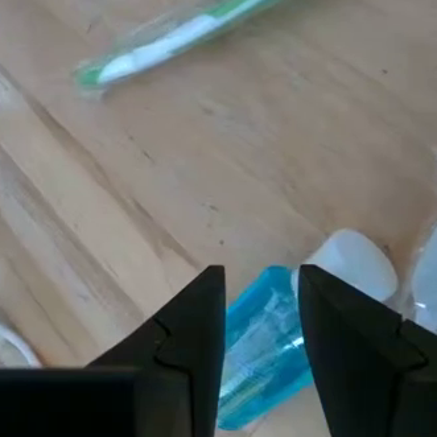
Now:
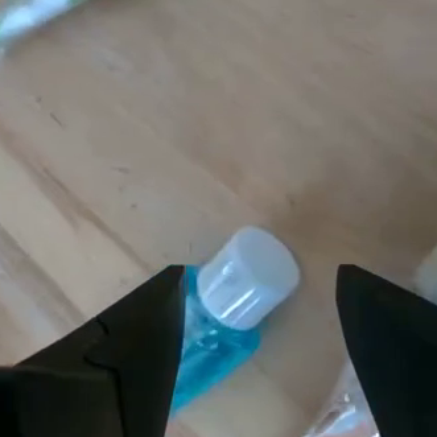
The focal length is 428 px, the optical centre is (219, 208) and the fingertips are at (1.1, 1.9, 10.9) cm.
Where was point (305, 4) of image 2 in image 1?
[407, 60]
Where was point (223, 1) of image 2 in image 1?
[323, 54]
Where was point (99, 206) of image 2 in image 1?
[184, 238]
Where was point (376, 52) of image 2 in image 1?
out of view
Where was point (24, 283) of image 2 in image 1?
[107, 305]
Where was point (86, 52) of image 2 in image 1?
[183, 96]
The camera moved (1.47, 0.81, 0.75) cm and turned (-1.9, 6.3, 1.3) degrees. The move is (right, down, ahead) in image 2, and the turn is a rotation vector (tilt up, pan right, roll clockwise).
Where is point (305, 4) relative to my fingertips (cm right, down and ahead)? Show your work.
Match in image 1: (407, 60)
Lens distortion: small
With the camera's turn undone = (407, 60) rotated by (1.9, -6.3, -1.3) degrees = (352, 47)
Parallax in x = 352 - 305 = 47 px
Pixels from centre = 352 - 219 = 133 px
Depth = (focal length × move right - pixels from centre × move ahead) / parallax = (428 × 1.47 - 133 × 0.75) / 47 = (629.16 - 99.75) / 47 = 529.41 / 47 = 11.3 cm
Right of the camera = (x - centre x) × depth / focal length = (305 - 219) × 11.3 / 428 = 2.3 cm
Down from the camera = (y - centre y) × depth / focal length = (4 - 208) × 11.3 / 428 = -5.4 cm
From the fingertips = (right, down, depth) - fingertips = (2.3, -5.4, 11.3) - (1.1, 1.9, 10.9) = (1.2, -7.3, 0.4) cm
Between the fingers? no
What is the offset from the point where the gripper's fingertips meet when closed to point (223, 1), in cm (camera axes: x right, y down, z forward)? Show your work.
Match in image 1: (323, 54)
Lens distortion: small
With the camera's turn undone = (323, 54) rotated by (1.9, -6.3, -1.3) degrees = (272, 39)
Parallax in x = 272 - 223 = 49 px
Pixels from centre = 272 - 219 = 53 px
Depth = (focal length × move right - pixels from centre × move ahead) / parallax = (428 × 1.47 - 53 × 0.75) / 49 = (629.16 - 39.75) / 49 = 589.41 / 49 = 12.0 cm
Right of the camera = (x - centre x) × depth / focal length = (223 - 219) × 12.0 / 428 = 0.1 cm
Down from the camera = (y - centre y) × depth / focal length = (1 - 208) × 12.0 / 428 = -5.8 cm
From the fingertips = (right, down, depth) - fingertips = (0.1, -5.8, 12.0) - (1.1, 1.9, 10.9) = (-1.0, -7.7, 1.1) cm
Between the fingers? no
